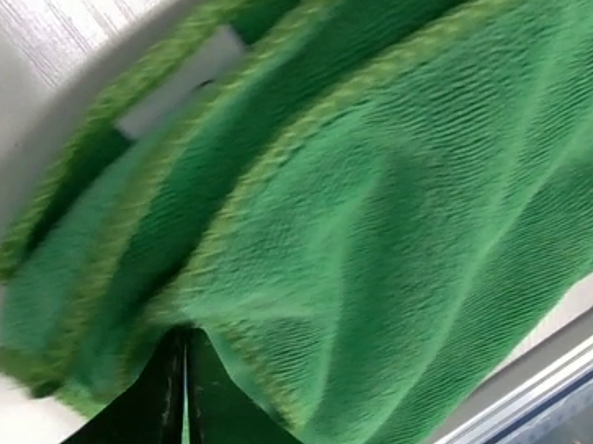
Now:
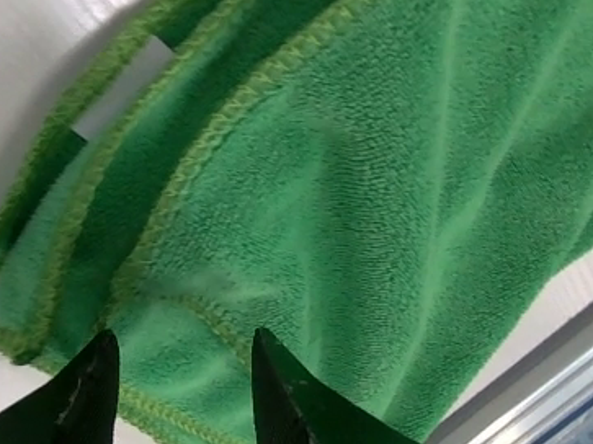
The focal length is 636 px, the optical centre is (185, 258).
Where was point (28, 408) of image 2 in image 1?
on the gripper
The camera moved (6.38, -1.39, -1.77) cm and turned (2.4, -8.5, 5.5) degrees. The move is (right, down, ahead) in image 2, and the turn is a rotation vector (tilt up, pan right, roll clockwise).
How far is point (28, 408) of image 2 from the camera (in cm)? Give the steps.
Same point in image 1: it moves with the camera, so can't triangulate
Depth by eye ≈ 9.6 cm
